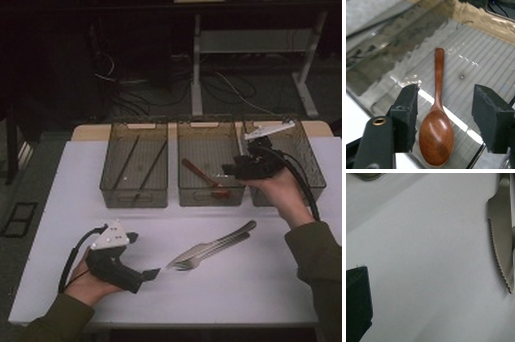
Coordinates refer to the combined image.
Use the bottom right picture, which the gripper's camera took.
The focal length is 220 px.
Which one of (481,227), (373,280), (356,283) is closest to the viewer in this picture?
(356,283)

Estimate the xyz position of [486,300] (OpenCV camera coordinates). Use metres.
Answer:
(0.038, 0.029, 0.146)

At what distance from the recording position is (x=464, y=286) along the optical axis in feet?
0.499

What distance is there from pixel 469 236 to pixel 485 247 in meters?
0.017

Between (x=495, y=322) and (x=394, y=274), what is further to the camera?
(x=394, y=274)

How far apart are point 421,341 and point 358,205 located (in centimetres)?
12.7

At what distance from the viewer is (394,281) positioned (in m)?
0.155

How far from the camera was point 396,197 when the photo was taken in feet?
0.676

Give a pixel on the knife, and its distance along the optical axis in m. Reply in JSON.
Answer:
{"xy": [501, 223], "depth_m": 0.184}

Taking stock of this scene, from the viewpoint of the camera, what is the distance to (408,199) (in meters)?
0.205

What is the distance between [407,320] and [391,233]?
73mm

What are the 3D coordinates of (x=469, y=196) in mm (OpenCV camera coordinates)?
(37, -58, 211)

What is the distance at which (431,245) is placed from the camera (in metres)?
0.173

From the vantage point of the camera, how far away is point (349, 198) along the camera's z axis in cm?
20.4

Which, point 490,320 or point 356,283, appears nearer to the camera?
point 356,283

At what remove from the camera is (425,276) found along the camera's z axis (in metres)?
0.157

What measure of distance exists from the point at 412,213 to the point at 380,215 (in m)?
0.026

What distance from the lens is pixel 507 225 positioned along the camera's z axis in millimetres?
182
